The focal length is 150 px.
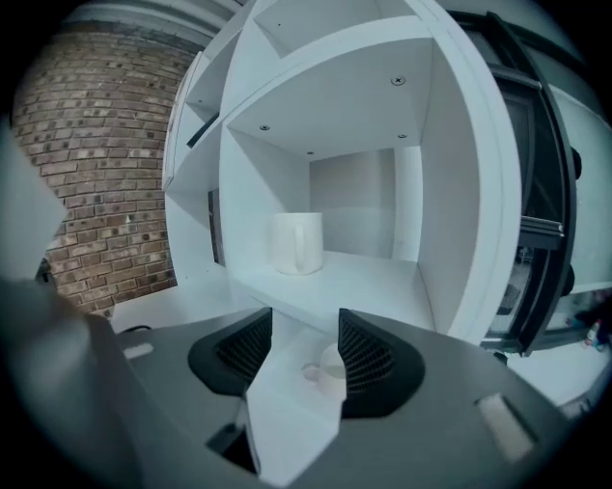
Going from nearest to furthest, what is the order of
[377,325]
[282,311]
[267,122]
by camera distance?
1. [377,325]
2. [282,311]
3. [267,122]

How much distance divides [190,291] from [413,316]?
854mm

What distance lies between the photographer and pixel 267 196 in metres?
0.250

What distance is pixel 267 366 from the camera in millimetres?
279

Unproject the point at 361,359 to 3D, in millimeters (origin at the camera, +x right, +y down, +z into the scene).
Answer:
(32, 66, 68)

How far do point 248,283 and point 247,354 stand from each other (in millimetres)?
140

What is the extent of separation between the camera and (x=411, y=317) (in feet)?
0.381

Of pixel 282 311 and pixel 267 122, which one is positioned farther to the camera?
pixel 267 122

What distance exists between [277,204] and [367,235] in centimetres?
27.8

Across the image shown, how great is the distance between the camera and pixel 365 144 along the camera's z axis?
244mm

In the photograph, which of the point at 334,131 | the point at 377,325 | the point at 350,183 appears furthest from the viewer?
the point at 350,183

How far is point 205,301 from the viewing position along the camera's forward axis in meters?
0.535

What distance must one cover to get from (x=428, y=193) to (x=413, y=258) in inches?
8.49

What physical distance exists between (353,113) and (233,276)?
300mm

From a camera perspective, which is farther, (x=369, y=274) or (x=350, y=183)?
(x=350, y=183)

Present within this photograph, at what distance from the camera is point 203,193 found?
28.40 inches

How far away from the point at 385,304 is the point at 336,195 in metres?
0.364

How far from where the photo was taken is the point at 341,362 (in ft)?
0.688

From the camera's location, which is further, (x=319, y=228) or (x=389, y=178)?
(x=389, y=178)

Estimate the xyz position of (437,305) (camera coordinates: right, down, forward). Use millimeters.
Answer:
(118, 55, 98)

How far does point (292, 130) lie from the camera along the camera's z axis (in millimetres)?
202

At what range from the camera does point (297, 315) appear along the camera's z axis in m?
0.139

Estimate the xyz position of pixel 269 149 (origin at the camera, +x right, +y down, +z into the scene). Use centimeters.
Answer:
(-6.7, -17.5, 23.5)
